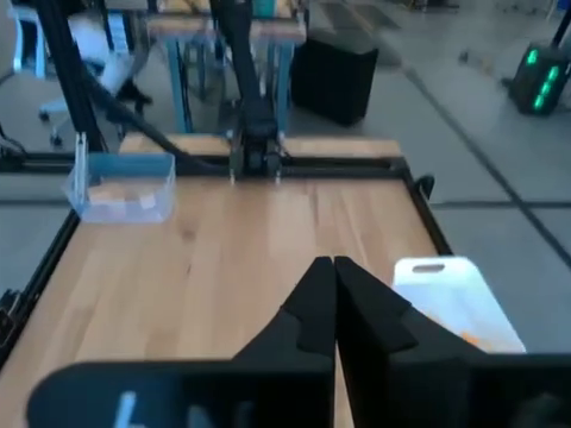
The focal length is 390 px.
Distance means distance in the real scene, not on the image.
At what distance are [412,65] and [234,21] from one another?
12.272 feet

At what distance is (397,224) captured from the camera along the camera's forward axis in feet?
2.72

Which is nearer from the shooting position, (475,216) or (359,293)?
(359,293)

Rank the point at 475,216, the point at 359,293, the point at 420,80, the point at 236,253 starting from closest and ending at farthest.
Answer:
the point at 359,293 → the point at 236,253 → the point at 475,216 → the point at 420,80

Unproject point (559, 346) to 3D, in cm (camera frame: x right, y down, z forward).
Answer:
(115.5, 55.9, 157.8)

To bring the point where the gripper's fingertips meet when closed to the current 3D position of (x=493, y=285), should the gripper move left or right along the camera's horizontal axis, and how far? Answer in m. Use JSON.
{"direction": "right", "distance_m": 0.975}

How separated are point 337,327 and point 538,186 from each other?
2.94 m

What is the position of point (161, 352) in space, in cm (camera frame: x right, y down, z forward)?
(-18.5, 20.7, 57.8)

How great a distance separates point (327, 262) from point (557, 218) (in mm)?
2676

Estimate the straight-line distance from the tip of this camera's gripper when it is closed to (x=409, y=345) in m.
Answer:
0.05

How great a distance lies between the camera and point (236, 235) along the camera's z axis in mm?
774

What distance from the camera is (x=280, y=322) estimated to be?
69 millimetres

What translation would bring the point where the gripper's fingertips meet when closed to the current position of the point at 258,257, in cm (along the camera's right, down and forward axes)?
(-6.4, 6.4, 62.6)

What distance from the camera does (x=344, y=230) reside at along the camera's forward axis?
80.7 cm

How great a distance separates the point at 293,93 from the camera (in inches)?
115.14

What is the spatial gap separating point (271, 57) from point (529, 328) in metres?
1.89

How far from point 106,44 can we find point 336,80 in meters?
1.43

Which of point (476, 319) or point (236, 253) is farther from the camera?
point (236, 253)

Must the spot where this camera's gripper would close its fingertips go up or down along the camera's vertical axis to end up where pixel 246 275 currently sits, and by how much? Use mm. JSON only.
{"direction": "down", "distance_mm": 92}

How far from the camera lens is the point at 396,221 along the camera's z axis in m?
0.84

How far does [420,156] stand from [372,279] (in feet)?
9.13

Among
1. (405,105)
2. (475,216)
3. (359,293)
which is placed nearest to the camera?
(359,293)

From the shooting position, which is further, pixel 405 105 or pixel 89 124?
pixel 405 105

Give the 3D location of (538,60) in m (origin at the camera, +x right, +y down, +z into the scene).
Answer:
(2.167, -1.319, 3.213)

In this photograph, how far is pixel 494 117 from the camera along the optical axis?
10.682ft

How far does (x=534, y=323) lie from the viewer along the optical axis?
165.0 centimetres

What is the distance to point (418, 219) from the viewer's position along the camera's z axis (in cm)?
84.3
